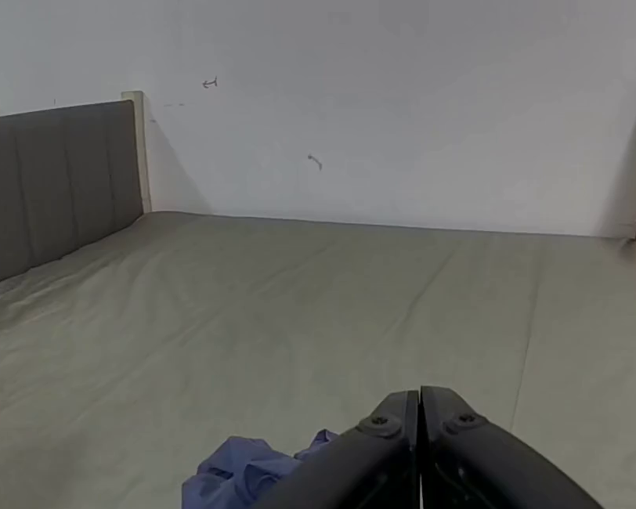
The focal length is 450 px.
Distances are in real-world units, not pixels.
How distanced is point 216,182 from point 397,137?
0.574m

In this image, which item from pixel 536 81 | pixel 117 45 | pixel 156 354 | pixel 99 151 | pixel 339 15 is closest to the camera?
pixel 156 354

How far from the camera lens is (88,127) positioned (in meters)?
1.124

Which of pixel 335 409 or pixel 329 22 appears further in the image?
pixel 329 22

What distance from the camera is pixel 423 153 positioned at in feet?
3.712

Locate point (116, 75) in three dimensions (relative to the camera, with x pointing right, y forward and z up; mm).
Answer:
(-705, 1344, 563)

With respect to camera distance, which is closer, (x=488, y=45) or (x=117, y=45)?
(x=488, y=45)

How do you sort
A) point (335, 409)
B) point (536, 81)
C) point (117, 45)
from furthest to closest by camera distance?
point (117, 45) > point (536, 81) > point (335, 409)

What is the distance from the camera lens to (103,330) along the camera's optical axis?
71.4cm

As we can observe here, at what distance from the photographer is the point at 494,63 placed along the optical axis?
0.990 metres

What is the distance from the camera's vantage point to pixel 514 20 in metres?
0.934

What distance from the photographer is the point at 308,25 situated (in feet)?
3.630

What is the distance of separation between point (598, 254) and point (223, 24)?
1201mm

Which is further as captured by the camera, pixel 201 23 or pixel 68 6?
pixel 68 6

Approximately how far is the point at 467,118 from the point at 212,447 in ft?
3.152

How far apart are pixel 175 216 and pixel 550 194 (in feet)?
3.588

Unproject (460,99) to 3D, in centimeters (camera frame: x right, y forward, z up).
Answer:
(35.9, 105.1, 40.0)

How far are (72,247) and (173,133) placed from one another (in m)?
0.477

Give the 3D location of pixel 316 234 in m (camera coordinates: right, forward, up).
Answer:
(-0.006, 1.142, 0.050)

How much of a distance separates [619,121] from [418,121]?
0.548 meters

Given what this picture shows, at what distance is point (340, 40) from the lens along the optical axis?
109.5cm

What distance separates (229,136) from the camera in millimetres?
1290

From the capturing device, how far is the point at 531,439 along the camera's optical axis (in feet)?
1.427
